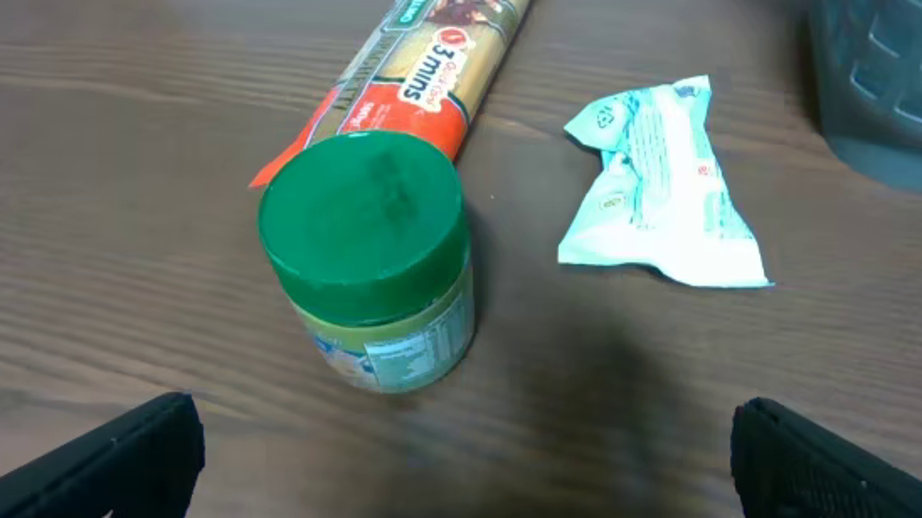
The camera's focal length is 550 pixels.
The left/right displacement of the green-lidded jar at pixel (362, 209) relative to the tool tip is 3.1 cm to the left.
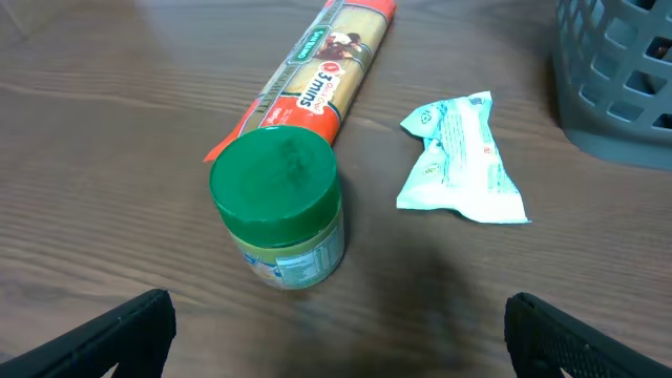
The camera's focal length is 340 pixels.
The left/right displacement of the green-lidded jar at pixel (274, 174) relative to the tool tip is 3.1 cm to the left.
